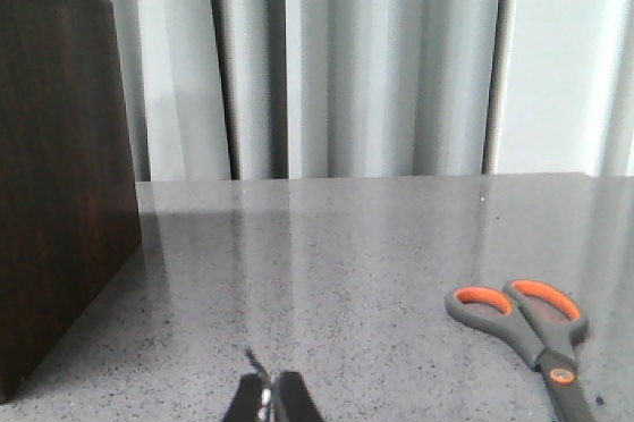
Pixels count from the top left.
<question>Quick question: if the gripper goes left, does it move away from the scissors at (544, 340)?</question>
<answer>Yes.</answer>
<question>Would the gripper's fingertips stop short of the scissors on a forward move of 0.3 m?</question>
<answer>No.</answer>
